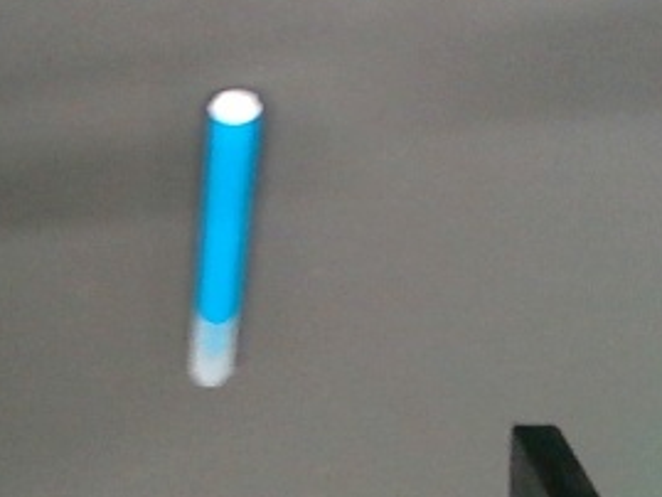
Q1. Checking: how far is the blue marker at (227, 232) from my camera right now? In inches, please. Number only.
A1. 13.3

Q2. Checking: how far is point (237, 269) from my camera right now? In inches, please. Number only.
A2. 13.8

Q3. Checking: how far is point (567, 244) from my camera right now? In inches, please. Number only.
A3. 14.3

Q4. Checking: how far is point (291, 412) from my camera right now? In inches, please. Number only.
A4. 16.4

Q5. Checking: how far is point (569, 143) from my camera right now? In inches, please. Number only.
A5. 13.1

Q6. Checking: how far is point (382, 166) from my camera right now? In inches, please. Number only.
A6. 13.2

